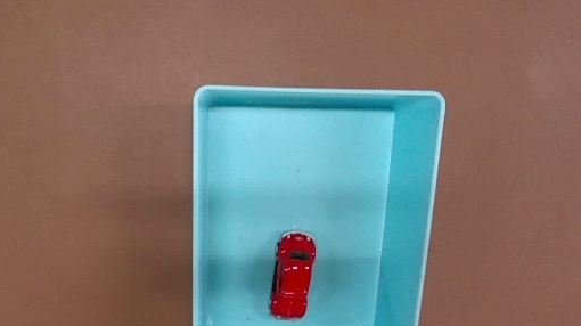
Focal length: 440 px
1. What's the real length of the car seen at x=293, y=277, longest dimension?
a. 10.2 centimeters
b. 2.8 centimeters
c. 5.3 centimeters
a. 10.2 centimeters
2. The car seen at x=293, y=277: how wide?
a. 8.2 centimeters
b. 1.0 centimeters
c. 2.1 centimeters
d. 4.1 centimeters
d. 4.1 centimeters
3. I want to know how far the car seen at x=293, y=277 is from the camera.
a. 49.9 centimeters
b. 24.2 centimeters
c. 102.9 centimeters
a. 49.9 centimeters
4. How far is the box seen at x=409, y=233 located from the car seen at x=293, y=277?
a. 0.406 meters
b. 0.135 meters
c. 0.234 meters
b. 0.135 meters
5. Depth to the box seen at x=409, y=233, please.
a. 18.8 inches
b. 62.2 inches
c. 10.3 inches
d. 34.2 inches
a. 18.8 inches
